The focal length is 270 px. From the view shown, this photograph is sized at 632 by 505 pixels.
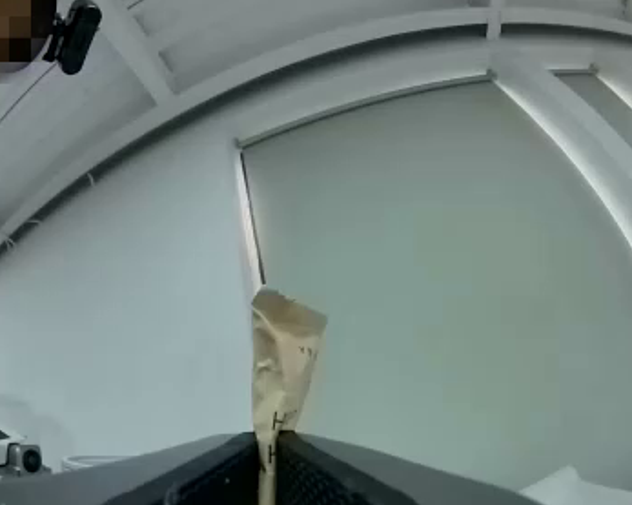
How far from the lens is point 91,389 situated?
2.332ft

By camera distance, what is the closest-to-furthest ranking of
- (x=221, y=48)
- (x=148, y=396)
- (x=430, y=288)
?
(x=148, y=396) < (x=430, y=288) < (x=221, y=48)

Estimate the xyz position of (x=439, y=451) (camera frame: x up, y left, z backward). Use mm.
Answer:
(-533, -367, -626)

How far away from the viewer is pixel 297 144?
1.364m

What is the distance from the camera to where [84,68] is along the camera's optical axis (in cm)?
103.3

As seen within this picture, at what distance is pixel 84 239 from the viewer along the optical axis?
114.3 centimetres

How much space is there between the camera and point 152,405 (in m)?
0.656

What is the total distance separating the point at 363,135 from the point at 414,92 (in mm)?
459

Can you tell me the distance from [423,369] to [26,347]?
71.30 inches

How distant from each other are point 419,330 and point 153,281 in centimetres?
93.4

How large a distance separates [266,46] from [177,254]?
120.9cm

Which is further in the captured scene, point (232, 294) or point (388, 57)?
point (388, 57)

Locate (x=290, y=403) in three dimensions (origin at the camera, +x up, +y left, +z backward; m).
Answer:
(-0.057, 0.008, -0.094)

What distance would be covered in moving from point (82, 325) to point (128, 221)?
52.3 centimetres

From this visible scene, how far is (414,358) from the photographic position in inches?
30.53

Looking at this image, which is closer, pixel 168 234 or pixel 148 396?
pixel 148 396

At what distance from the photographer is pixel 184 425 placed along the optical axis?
61.4 cm

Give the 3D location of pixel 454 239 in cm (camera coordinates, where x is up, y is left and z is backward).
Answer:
(5.4, -49.4, -95.8)

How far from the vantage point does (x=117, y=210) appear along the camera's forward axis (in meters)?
1.181

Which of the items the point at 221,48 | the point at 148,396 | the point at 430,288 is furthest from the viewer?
the point at 221,48

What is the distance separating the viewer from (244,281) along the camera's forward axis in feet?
2.742

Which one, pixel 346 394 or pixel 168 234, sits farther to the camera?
pixel 168 234

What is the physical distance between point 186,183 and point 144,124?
21.21 inches
